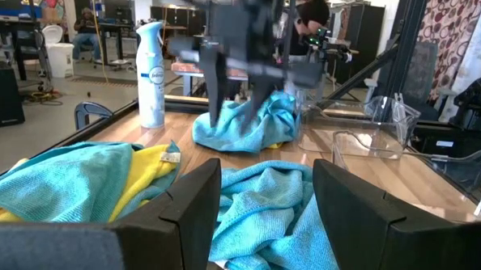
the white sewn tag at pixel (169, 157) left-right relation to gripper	Left
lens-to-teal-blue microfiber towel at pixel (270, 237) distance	25.5 centimeters
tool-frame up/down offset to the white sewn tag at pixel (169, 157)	Down 13.9 centimeters
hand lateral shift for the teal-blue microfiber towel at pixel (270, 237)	Right 1.3 centimeters
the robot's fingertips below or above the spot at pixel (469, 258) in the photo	Above
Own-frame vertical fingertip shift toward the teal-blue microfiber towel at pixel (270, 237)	Down
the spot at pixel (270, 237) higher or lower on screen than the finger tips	Lower
